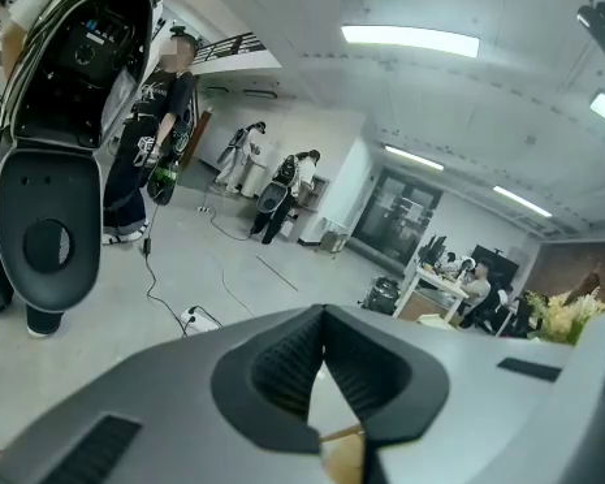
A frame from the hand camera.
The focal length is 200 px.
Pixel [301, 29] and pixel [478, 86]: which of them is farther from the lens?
pixel [301, 29]

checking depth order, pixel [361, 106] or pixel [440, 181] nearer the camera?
pixel [361, 106]

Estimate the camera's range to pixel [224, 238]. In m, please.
2.35 m

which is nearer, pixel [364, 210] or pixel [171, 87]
pixel [171, 87]

